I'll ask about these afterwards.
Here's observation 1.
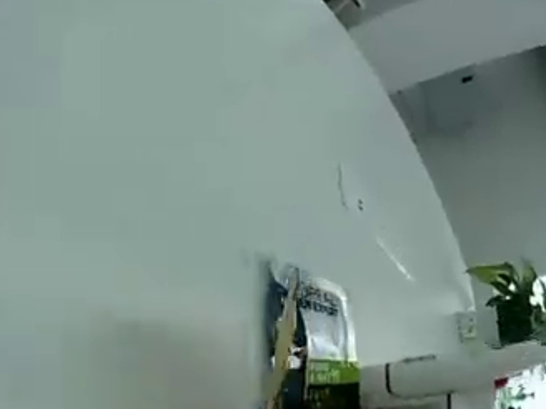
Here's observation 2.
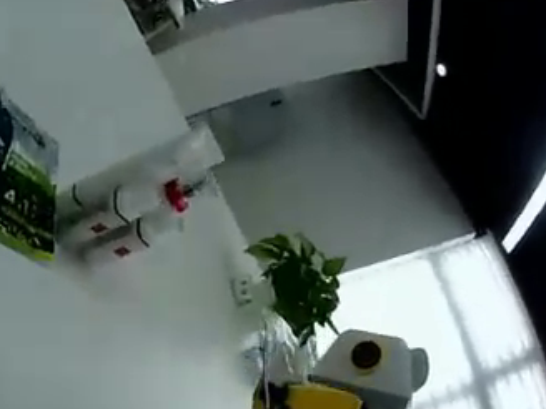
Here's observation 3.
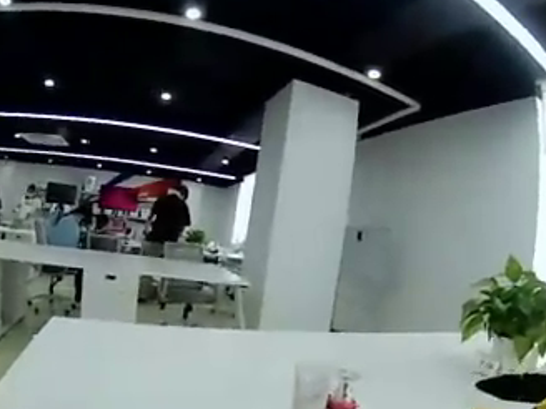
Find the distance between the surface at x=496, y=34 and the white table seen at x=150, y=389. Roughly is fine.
2949 mm

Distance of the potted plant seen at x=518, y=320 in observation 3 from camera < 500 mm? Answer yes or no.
no

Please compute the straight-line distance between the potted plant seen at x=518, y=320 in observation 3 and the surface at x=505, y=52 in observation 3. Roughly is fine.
2379 mm

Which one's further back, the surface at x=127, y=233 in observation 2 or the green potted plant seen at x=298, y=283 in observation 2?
the green potted plant seen at x=298, y=283 in observation 2

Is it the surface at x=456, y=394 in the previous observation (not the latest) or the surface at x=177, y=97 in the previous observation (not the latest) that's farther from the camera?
the surface at x=177, y=97 in the previous observation (not the latest)

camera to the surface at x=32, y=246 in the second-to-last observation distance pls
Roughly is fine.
261 mm

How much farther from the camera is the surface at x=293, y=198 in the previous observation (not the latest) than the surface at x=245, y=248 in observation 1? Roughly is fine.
2840 mm

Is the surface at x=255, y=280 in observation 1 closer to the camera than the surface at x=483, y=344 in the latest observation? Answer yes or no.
yes

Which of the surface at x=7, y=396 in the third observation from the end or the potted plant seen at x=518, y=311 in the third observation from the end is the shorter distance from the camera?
the surface at x=7, y=396 in the third observation from the end

